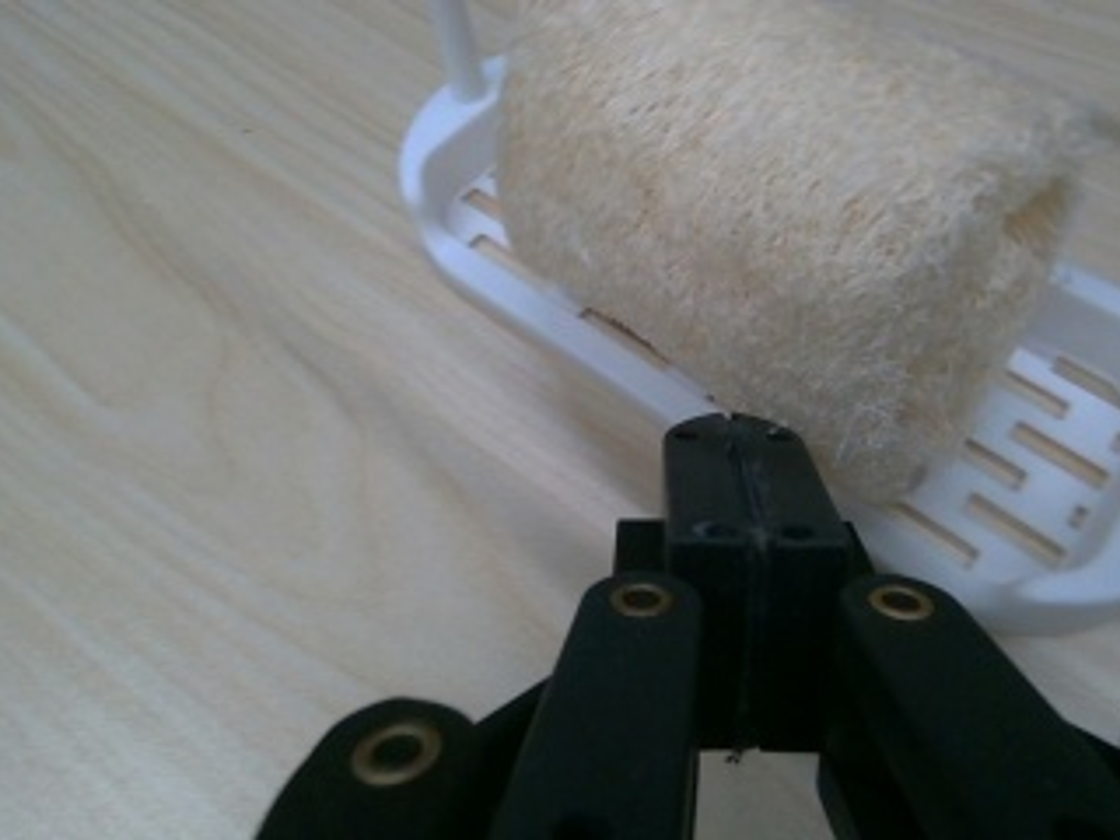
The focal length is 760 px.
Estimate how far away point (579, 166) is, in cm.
10.9
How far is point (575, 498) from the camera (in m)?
0.136
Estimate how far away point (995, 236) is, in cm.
9.6
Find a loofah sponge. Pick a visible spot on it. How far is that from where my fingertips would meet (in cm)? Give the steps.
Where the fingertips would meet: at (710, 464), depth ≈ 11.2 cm
Loofah sponge: at (789, 180), depth ≈ 9.5 cm
Ahead = object depth - fingertip depth = 9.5 - 11.2 = -1.7 cm
Right of the fingertips ≈ 0.9 cm
Down from the fingertips ≈ -3.6 cm
Distance = sqrt(ahead^2 + right^2 + down^2) = sqrt((-1.7)^2 + 0.9^2 + (-3.6)^2) = 4.1 cm
